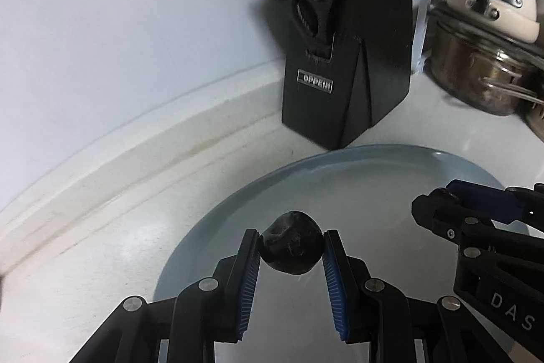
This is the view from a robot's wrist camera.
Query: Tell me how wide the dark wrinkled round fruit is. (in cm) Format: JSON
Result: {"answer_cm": 2.9}
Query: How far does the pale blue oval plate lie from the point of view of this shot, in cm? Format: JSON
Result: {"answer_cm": 22.5}
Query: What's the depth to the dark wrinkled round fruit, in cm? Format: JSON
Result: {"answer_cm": 10.6}
